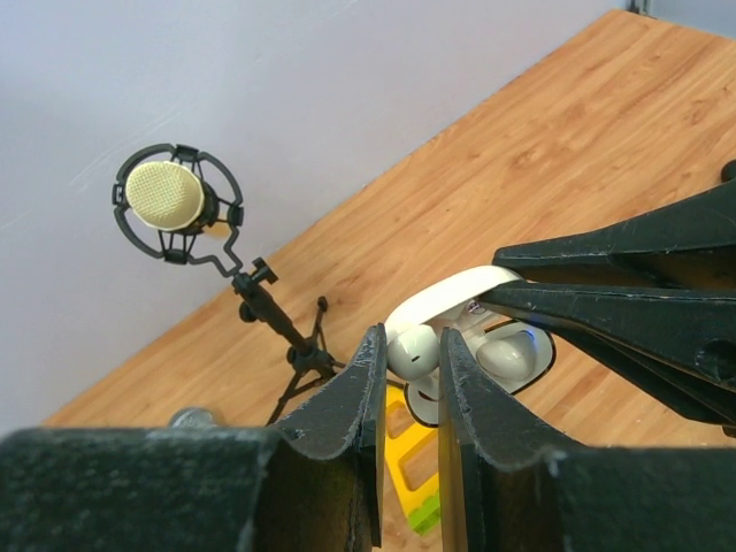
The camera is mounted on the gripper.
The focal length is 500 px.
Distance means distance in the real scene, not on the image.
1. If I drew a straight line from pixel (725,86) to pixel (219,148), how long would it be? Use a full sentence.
The vector from pixel (725,86) to pixel (219,148) has a length of 668mm.
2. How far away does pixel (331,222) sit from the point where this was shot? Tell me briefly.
Along the camera's viewing axis, pixel (331,222) is 735mm out.
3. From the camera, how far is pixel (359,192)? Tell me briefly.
From the viewpoint of this photo, pixel (359,192) is 754mm away.
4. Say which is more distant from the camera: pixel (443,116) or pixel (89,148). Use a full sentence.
Depth comparison of pixel (443,116) and pixel (89,148): the farther is pixel (443,116).
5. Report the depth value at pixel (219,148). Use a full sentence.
From where the picture was taken, pixel (219,148) is about 618mm away.
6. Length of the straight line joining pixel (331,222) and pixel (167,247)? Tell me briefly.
Between pixel (331,222) and pixel (167,247), the distance is 336mm.
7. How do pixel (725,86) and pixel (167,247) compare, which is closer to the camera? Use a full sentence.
In the comparison between pixel (725,86) and pixel (167,247), the closer to the camera is pixel (167,247).
